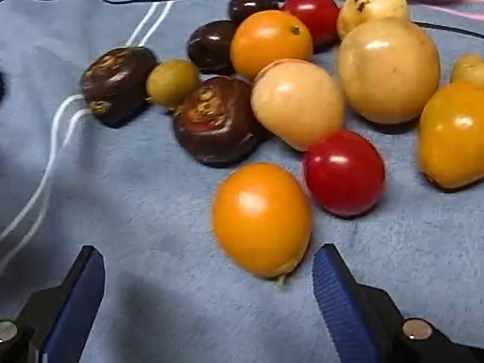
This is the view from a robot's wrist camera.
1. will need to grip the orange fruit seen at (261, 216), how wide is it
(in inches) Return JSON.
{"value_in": 1.5}
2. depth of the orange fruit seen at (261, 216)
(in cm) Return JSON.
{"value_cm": 12.4}
